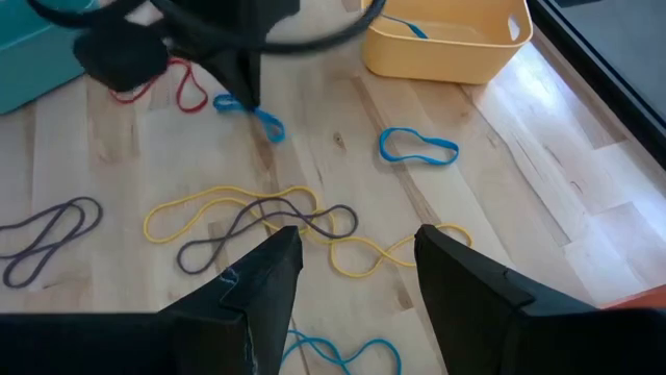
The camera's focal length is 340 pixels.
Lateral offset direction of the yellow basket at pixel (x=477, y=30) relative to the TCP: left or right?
right
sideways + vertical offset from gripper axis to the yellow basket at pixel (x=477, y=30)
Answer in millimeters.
right: 150 millimeters and up: 84 millimeters
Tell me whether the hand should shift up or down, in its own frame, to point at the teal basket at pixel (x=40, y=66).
up
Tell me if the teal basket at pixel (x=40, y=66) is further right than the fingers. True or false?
false
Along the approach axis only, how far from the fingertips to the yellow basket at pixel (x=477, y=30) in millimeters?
313 millimeters
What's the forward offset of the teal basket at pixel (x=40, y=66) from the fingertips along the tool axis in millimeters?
219 millimeters
